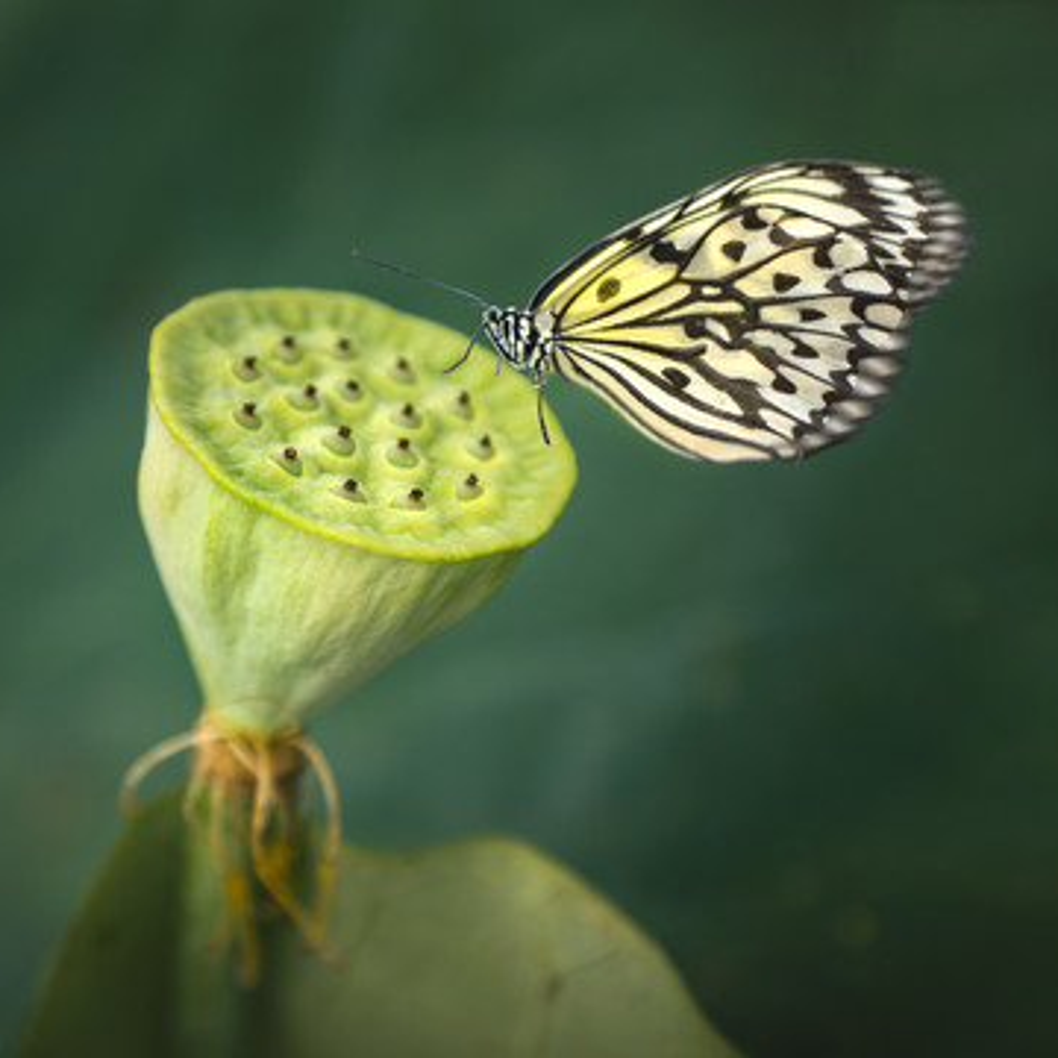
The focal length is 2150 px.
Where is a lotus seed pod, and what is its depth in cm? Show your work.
Location: (327, 492)
Endpoints: (204, 692), (445, 333)
Span in pixels = √((445 − 204)² + (692 − 333)²) = 432 px
Real span ≈ 6.1 cm
Distance from the camera = focal length × real span ÷ span in pixels = 2150 × 6.1 ÷ 432 = 30.4 cm
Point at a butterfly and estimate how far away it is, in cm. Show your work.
Location: (745, 310)
Endpoints: (468, 351), (962, 251)
Span in pixels = √((962 − 468)² + (351 − 251)²) = 504 px
Real span ≈ 7.9 cm
Distance from the camera = focal length × real span ÷ span in pixels = 2150 × 7.9 ÷ 504 = 33.7 cm
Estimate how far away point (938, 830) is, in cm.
42.0
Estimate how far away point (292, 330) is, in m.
0.318
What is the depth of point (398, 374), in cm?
31.7
